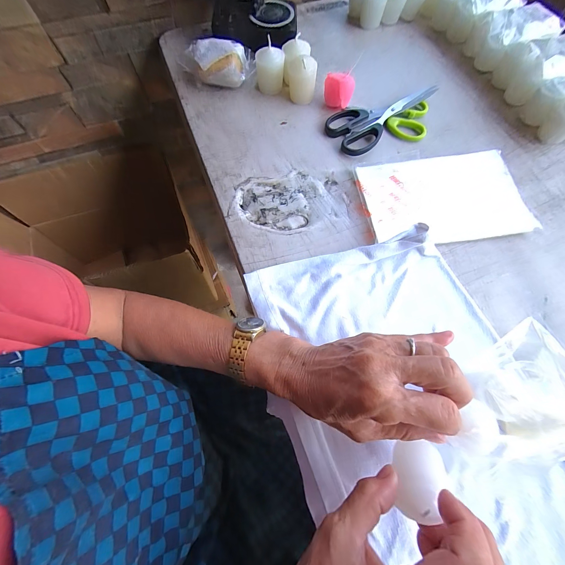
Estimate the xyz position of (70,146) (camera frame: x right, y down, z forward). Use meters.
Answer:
(-0.447, -0.288, 0.556)

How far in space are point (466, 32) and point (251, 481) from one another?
790 mm

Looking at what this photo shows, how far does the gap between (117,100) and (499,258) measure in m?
0.70

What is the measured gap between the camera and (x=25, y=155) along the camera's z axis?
0.54 meters

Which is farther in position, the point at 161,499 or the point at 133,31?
the point at 133,31

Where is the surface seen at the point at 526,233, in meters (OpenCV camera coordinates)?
(0.280, -0.056, 0.302)

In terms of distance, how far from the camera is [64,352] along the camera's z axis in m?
0.18

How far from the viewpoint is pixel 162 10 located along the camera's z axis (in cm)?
43.4

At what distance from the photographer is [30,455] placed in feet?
0.48

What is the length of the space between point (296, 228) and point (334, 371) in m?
0.17

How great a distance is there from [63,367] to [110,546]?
0.12 metres

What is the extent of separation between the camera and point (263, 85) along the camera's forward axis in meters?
0.38

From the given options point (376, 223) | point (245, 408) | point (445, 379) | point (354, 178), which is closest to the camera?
point (445, 379)

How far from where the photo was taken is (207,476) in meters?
0.34

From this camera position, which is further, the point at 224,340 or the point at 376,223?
the point at 376,223

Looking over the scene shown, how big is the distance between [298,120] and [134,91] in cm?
39.0

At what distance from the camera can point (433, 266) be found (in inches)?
11.07

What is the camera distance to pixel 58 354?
179 mm

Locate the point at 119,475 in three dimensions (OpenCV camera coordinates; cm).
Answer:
(-11.8, 14.0, 19.1)

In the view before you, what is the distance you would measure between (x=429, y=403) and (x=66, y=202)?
835mm

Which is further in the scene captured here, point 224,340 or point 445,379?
point 224,340

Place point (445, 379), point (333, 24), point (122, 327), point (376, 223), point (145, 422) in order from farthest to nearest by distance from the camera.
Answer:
point (333, 24)
point (376, 223)
point (122, 327)
point (145, 422)
point (445, 379)

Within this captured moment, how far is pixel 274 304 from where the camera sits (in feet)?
0.88
